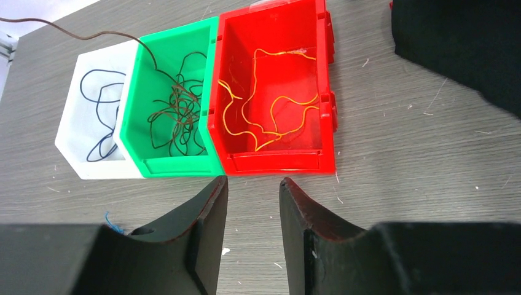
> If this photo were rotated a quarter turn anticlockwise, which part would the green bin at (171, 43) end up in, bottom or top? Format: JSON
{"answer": "bottom"}
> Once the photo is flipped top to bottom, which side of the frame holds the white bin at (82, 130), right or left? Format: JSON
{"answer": "left"}
